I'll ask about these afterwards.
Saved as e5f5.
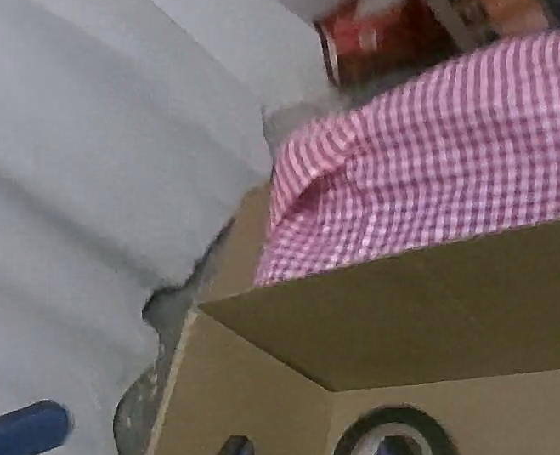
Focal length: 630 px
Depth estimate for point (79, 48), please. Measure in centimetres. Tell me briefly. It's 124.4 centimetres away.
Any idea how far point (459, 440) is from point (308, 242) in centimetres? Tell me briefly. Roughly 21.3 centimetres in a straight line.
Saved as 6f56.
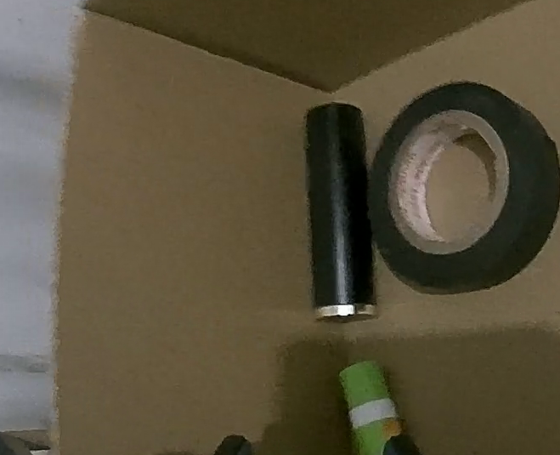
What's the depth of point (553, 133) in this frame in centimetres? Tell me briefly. I'd say 19.3 centimetres.
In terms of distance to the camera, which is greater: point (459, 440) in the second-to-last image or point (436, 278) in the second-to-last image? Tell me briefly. That's point (459, 440) in the second-to-last image.
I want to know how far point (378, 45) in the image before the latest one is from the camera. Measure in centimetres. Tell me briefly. Roughly 129.5 centimetres from the viewpoint.
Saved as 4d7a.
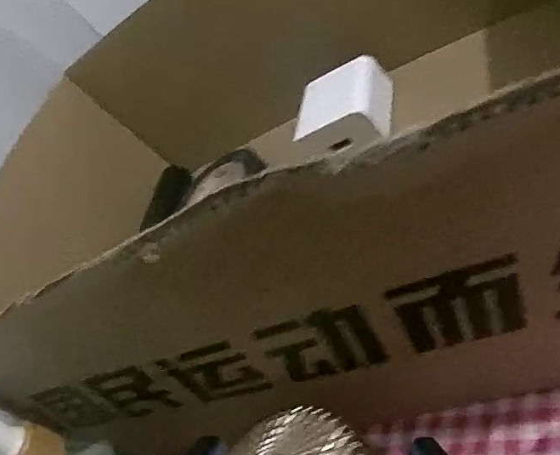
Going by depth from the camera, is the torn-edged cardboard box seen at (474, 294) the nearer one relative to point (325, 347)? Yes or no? yes
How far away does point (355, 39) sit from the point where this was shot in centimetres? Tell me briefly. I'd estimate 33.6 centimetres.
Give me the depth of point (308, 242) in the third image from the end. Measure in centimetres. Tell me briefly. I'd estimate 48.6 centimetres.
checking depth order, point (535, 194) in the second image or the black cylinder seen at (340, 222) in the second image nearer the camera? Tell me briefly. Point (535, 194) in the second image is closest.
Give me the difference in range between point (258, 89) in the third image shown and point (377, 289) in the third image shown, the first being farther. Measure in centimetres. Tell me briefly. Depth difference is 23.0 centimetres.
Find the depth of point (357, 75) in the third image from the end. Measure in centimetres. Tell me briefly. Around 140.5 centimetres.
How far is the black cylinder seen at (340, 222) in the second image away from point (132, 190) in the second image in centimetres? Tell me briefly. I get 7.7 centimetres.
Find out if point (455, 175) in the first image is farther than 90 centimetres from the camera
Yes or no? no
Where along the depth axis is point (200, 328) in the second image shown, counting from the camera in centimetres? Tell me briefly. About 20.2 centimetres from the camera.
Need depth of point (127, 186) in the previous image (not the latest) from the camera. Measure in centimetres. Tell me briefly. The depth is 19.8 centimetres.
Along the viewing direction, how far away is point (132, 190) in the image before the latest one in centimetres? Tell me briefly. Its depth is about 19.8 centimetres.
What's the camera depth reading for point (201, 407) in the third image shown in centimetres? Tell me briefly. Roughly 21.3 centimetres from the viewpoint.
